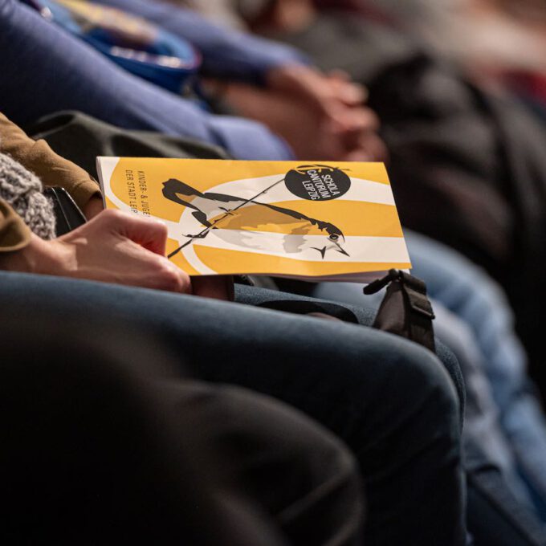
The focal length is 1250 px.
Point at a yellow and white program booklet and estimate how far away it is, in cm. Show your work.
Location: (266, 215)
Opposite edges: (102, 189), (403, 234)
Span in the image = √((403 − 102)² + (234 − 189)²) = 304 px
Real span ≈ 20.8 cm
Depth = focal length × real span ÷ span in the image = 1250 × 20.8 ÷ 304 = 85.5 cm
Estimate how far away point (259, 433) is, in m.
0.649
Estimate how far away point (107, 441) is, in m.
0.679
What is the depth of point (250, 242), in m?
0.838
